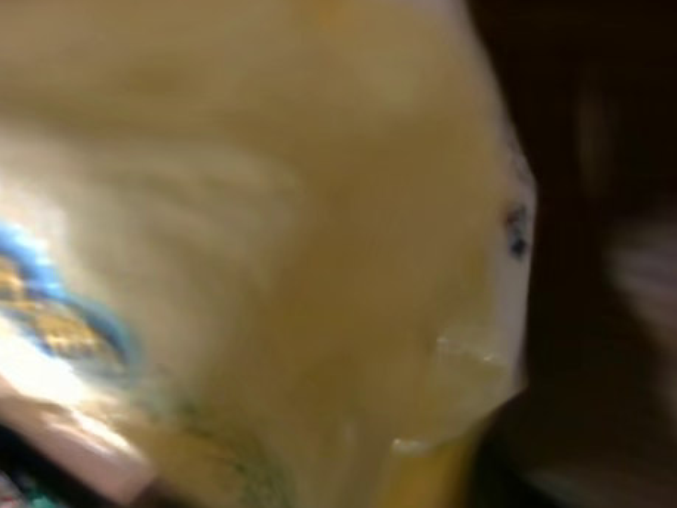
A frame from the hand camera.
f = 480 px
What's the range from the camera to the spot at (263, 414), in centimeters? 8.9
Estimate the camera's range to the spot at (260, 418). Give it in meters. 0.089
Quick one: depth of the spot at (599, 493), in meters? 0.100
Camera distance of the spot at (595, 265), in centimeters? 7.4
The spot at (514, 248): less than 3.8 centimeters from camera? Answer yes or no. no
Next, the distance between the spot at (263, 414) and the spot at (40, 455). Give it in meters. 0.402
